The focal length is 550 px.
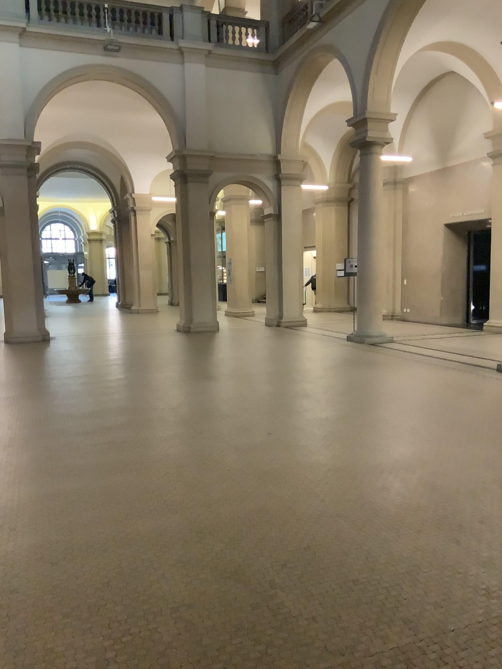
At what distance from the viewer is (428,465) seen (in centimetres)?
433

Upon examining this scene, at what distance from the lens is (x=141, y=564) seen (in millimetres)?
2971

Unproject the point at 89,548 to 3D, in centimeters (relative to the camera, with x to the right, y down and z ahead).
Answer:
(-92, 126, 315)

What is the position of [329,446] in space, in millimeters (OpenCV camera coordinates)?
(692, 1043, 4828)

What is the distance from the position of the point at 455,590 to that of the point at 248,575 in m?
1.01

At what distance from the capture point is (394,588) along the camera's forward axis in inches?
106

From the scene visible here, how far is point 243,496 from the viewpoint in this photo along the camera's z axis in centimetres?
385

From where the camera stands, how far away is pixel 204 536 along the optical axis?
10.8ft

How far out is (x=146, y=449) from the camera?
4.81 metres

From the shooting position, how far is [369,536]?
128 inches

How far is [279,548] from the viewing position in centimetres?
311

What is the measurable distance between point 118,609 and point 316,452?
244 cm

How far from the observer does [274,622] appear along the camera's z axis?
8.11 ft

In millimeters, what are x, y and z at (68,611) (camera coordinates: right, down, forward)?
(-846, 1323, 2578)
